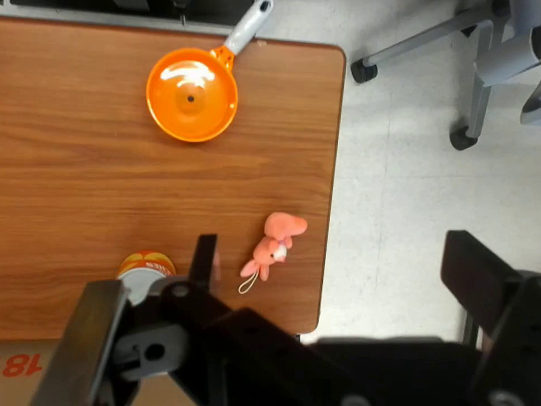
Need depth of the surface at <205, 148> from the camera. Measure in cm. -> 44.6 cm or so.
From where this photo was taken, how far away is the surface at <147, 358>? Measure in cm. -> It's roughly 11.3 cm from the lens.
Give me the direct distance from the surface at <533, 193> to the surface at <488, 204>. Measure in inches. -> Just about 6.6 in.
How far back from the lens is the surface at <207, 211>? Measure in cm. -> About 46.4 cm from the camera.
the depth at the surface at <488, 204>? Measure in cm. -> Around 140.4 cm.
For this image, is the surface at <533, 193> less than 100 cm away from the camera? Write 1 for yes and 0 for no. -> 0
